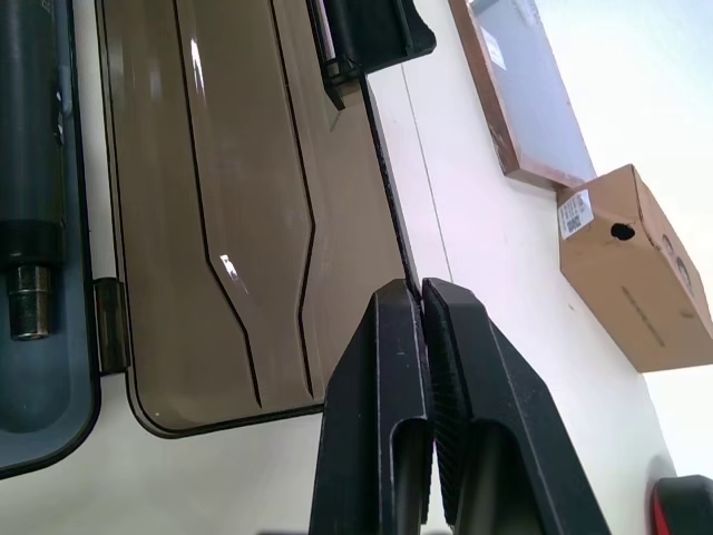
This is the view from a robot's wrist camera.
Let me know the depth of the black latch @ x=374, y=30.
10.9 cm
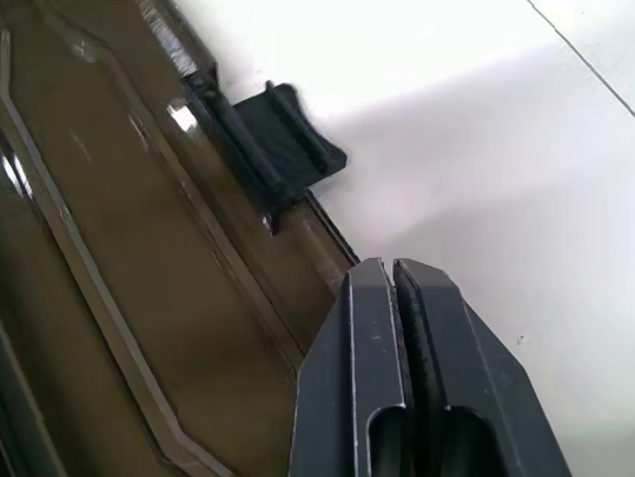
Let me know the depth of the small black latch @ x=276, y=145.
12.0 cm
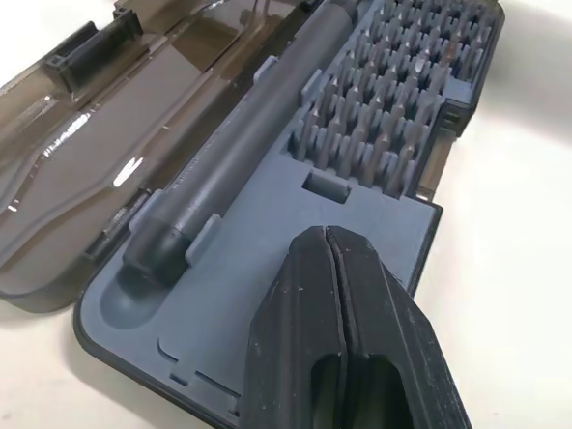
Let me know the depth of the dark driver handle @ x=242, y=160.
11.8 cm
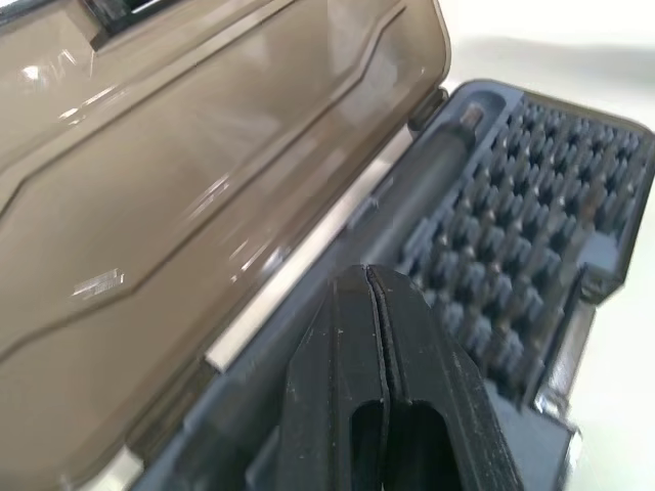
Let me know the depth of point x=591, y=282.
11.9 cm
